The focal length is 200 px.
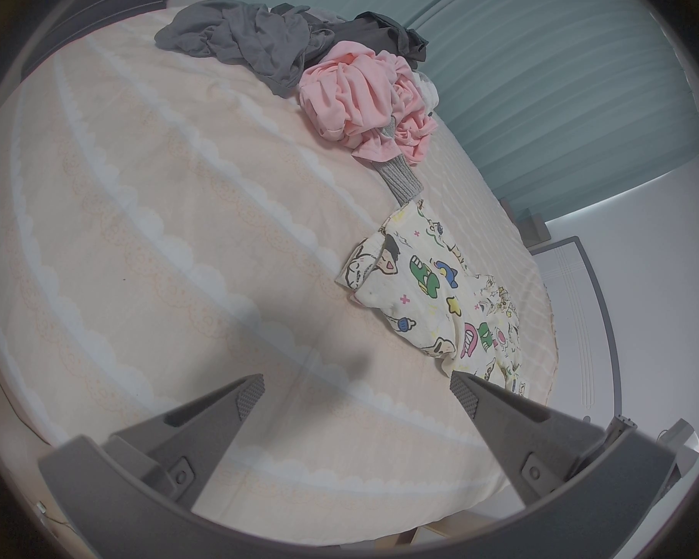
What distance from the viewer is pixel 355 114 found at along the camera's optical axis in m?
0.176

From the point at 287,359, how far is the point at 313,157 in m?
0.200

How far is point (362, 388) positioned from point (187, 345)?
0.135 m

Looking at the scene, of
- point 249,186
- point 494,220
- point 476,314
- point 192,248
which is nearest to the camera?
point 192,248

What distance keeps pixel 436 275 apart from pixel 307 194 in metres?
0.159

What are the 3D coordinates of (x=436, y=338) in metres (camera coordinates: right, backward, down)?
(0.086, -0.181, 0.058)

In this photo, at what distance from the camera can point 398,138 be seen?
29.8 centimetres

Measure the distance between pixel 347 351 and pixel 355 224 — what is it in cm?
12.7

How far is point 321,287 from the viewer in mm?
162

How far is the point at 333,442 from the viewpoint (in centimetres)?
12.7

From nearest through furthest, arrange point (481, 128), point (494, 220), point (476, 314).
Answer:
point (476, 314) < point (494, 220) < point (481, 128)

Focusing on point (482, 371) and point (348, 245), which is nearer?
point (348, 245)

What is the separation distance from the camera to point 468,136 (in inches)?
40.42

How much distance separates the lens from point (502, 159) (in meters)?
1.033

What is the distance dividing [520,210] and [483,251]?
1.490 m

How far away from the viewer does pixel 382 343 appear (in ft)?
0.605

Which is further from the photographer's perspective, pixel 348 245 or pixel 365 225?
pixel 365 225

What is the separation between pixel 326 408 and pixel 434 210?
1.144ft

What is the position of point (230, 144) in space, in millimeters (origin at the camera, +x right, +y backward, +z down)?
(-108, -142, -121)

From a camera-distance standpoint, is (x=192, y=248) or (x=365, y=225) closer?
(x=192, y=248)

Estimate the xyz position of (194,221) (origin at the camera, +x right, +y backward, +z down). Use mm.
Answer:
(-107, -114, -40)

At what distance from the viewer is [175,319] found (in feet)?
0.309

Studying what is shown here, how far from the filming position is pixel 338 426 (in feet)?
0.438
